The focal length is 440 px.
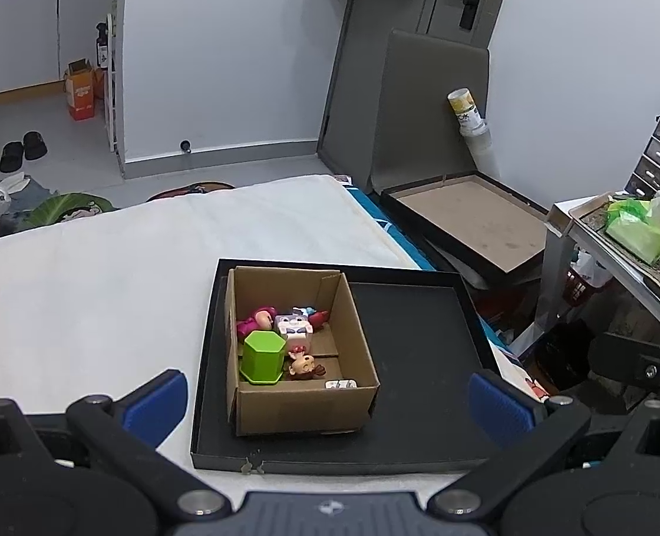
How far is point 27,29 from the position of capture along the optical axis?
188.1cm

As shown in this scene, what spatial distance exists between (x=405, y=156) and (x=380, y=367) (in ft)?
2.24

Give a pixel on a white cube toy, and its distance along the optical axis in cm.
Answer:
(294,327), 57.6 cm

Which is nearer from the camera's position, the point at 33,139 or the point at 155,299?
the point at 155,299

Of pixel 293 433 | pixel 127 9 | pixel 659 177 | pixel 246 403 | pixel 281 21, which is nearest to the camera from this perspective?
pixel 246 403

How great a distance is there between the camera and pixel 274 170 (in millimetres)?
1956

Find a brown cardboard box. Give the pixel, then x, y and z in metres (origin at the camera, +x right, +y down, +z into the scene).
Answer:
[302, 411], at (-0.031, 0.157, 0.462)

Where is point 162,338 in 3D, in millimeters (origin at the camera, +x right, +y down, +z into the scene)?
(-237, 100, 588)

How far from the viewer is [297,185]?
3.154 feet

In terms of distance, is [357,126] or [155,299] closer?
[155,299]

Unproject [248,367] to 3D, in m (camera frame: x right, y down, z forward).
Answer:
(-0.103, 0.126, 0.537)

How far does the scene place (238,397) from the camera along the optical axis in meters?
0.43

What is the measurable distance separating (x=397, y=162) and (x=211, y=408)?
0.82 m

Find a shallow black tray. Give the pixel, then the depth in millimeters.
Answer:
[416,348], 657 millimeters

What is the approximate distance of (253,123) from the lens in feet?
6.12

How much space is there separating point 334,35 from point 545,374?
158.1cm

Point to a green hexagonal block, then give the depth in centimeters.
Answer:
(263, 357), 52.6 centimeters

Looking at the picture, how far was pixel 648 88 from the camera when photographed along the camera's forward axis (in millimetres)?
768

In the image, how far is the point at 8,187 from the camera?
1456 millimetres

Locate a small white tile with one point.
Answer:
(342,384)

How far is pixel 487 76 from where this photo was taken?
115.7cm

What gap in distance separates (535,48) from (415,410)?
1.02m

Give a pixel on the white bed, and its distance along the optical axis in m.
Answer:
(39, 301), 0.583 m
